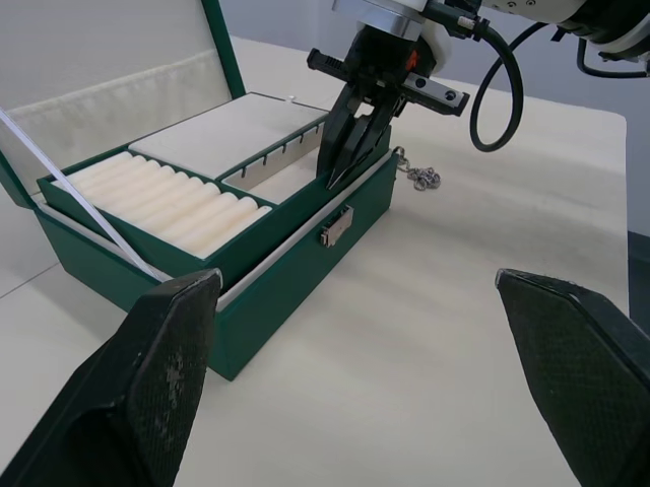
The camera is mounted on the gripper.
measured depth of the clasp at pixel (337, 224) - 26.7 cm
farther from lens, pixel (377, 76) or the tray at pixel (274, 161) - The tray at pixel (274, 161)
farther target (pixel (609, 208), pixel (350, 186)) - Pixel (609, 208)
